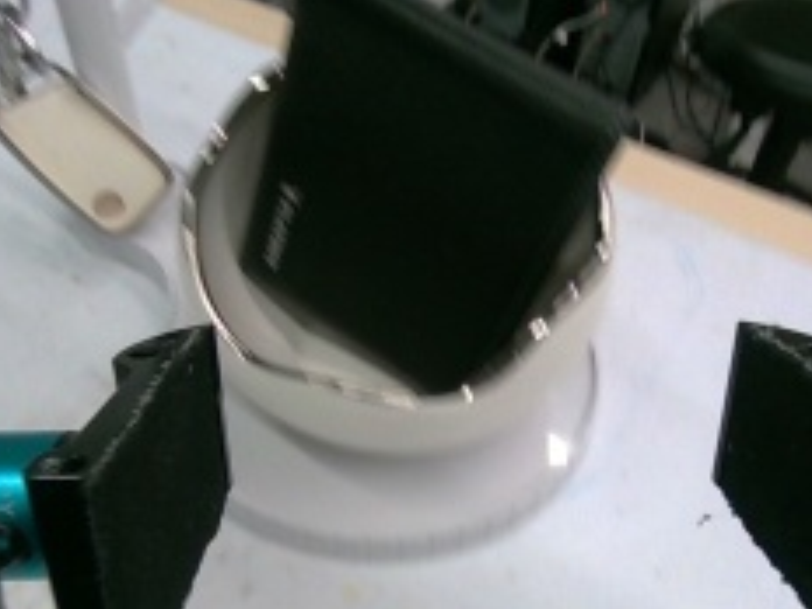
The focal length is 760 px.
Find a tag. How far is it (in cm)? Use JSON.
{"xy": [61, 127], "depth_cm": 30.4}
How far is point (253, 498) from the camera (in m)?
0.247
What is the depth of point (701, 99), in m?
1.680
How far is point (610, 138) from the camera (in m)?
0.179
